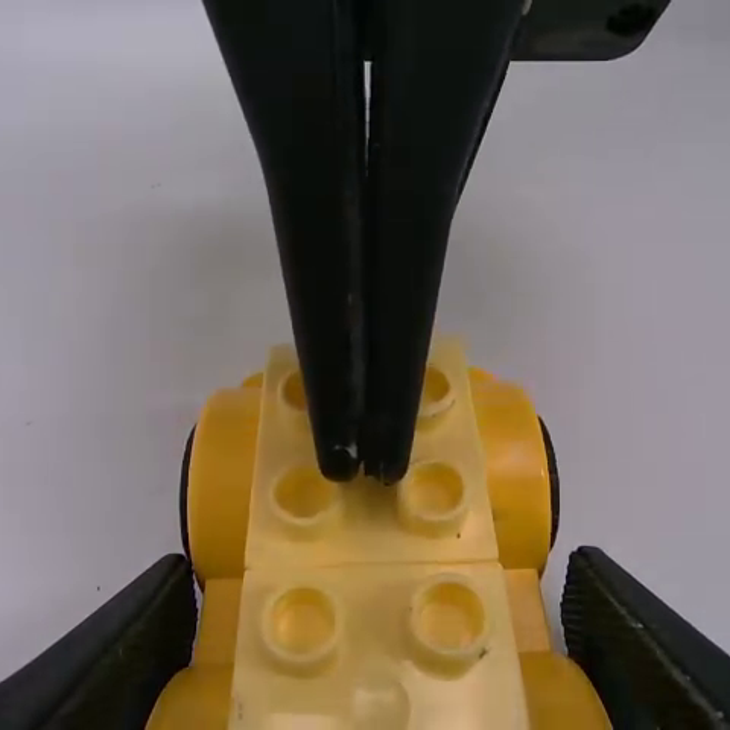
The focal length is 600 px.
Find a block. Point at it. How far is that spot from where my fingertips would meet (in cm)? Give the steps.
Where the fingertips would meet: pixel (381, 586), depth ≈ 9.5 cm
Block: pixel (387, 647), depth ≈ 6.1 cm
Ahead = object depth − fingertip depth = 6.1 − 9.5 = -3.4 cm
Right of the fingertips ≈ 0.0 cm
Down from the fingertips ≈ -0.6 cm
Straight-line distance = √(ahead² + right² + down²) = √((-3.4)² + 0.0² + (-0.6)²) = 3.5 cm
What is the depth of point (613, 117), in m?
0.220
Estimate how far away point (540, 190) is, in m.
0.190
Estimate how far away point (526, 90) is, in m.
0.233
